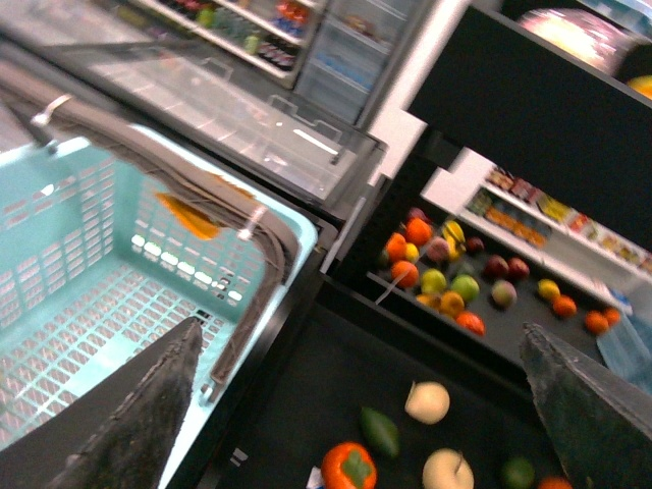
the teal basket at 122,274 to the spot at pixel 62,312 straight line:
9.2 centimetres.
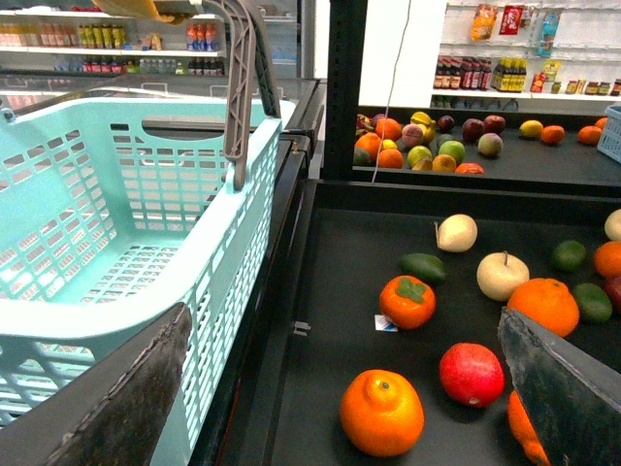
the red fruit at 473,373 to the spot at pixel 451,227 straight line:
39.4 centimetres.
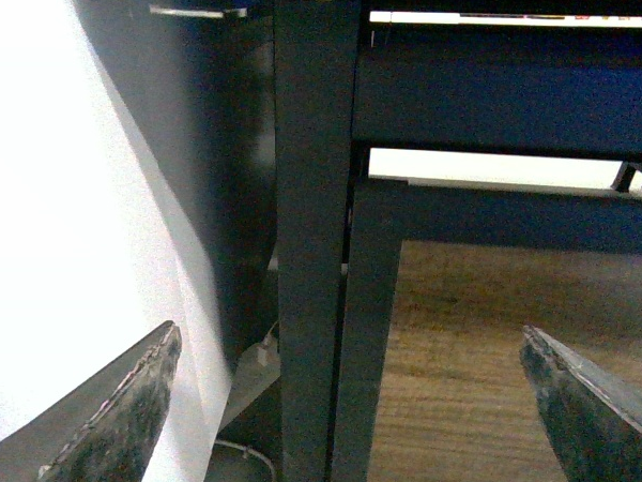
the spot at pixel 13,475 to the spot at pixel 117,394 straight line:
1.8 centimetres.
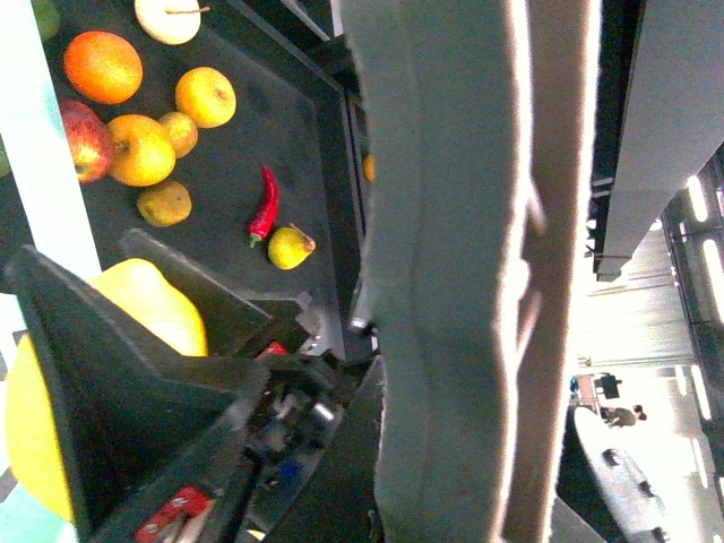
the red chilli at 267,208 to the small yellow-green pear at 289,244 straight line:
6.9 centimetres.
